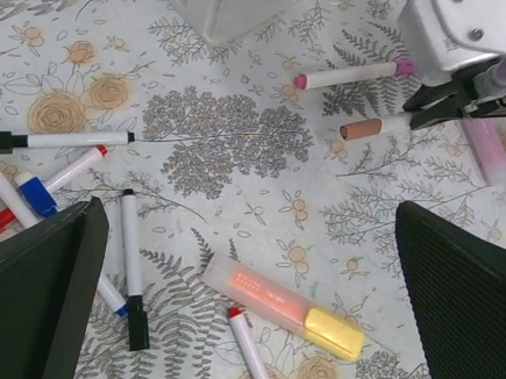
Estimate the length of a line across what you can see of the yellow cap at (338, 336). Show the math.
Real size ≈ 4.3 cm
Endpoints: (305, 319), (361, 348)
Apparent size = √((361 - 305)² + (348 - 319)²) = 63 px
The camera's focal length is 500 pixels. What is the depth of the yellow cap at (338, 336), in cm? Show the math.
Distance from the camera = focal length × real size / apparent size = 500 × 4.3 / 63 = 34.1 cm
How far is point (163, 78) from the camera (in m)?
0.388
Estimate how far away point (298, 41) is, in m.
0.432
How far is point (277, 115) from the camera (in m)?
0.400
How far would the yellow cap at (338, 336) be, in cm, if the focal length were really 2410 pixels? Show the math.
Distance from the camera = focal length × real size / apparent size = 2410 × 4.3 / 63 = 164.5 cm
